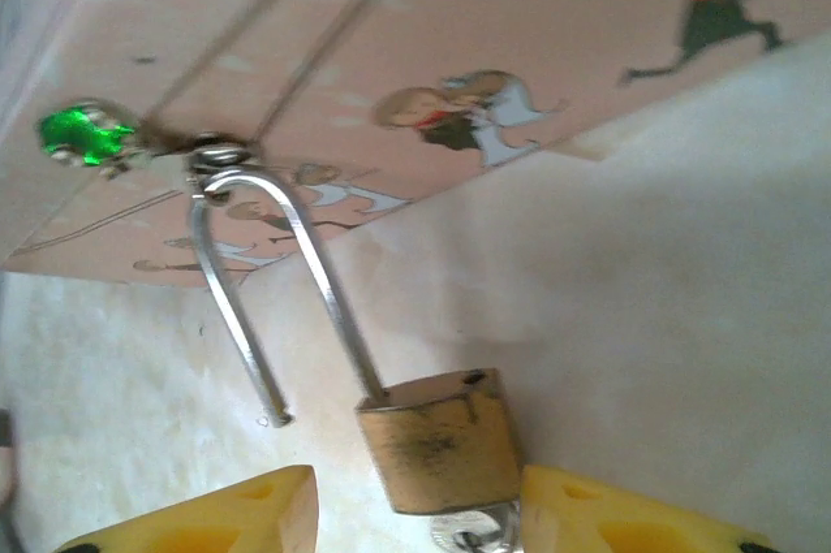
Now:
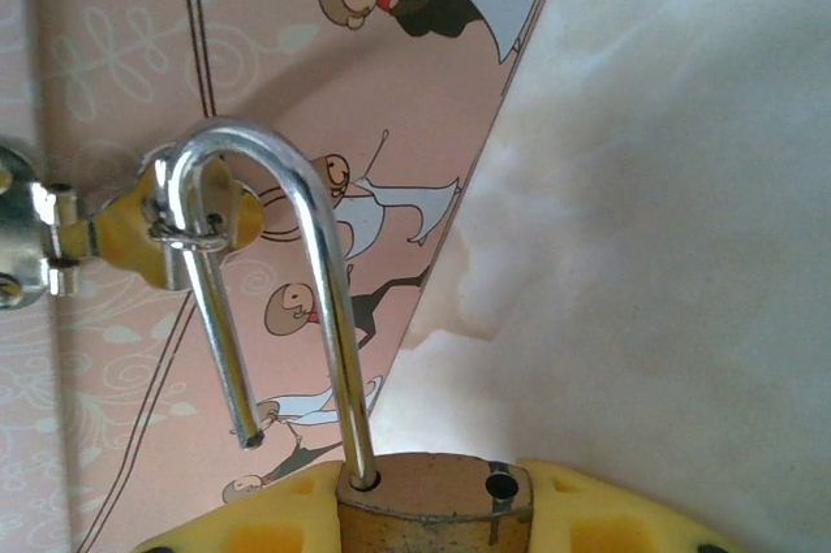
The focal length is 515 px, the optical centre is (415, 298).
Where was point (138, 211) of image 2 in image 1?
moved
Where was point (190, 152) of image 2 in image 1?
moved
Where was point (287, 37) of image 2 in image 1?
moved
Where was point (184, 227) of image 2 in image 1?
moved
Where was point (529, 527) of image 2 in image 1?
on the gripper
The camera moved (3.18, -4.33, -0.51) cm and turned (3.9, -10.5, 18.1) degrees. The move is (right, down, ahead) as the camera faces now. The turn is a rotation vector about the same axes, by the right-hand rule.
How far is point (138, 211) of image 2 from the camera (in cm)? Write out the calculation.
Match in image 1: it moved, so can't triangulate
Depth by eye ≈ 7.9 cm
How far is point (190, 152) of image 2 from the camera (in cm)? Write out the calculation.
Match in image 1: it moved, so can't triangulate
Depth by eye ≈ 7.0 cm
